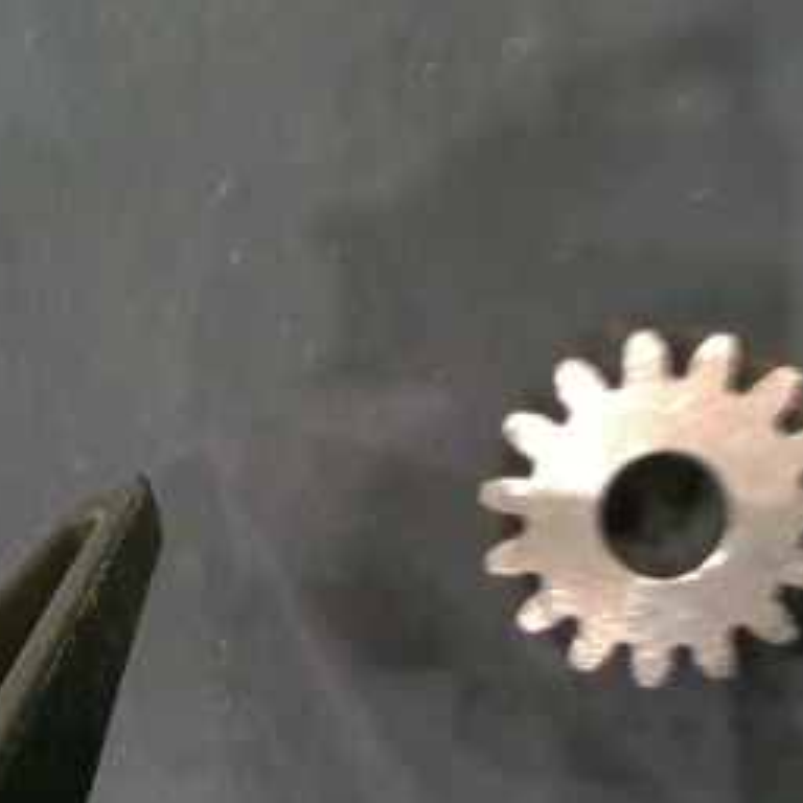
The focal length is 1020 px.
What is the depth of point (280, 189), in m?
0.133
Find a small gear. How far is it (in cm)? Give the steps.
Position in the image: (663, 425)
Edges: (654, 335), (682, 647)
Span in the image = √((682 − 654)² + (647 − 335)²) = 313 px
Real span ≈ 4.2 cm
Depth = focal length × real span / span in the image = 1020 × 4.2 / 313 = 13.7 cm
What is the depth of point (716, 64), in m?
0.126
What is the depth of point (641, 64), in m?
0.127
